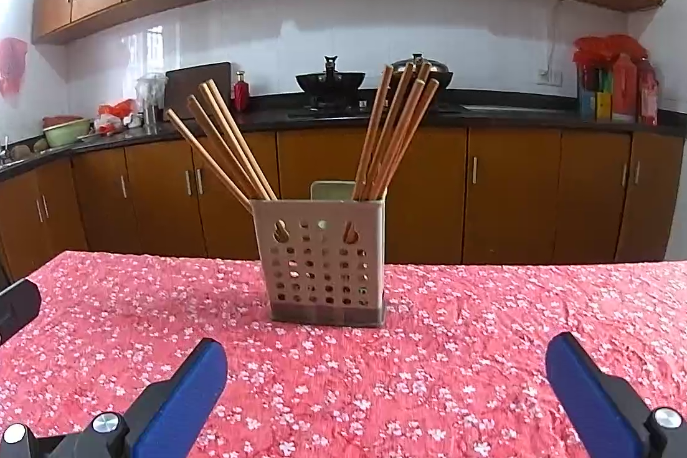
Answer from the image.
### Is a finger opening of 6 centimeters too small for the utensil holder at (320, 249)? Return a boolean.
true

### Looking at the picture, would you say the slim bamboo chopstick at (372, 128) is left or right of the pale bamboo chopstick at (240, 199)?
right

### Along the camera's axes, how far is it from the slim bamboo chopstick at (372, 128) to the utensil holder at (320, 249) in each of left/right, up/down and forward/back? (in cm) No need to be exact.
5 centimeters left, 10 centimeters down, 6 centimeters forward

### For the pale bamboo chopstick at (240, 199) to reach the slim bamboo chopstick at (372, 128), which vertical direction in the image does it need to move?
up

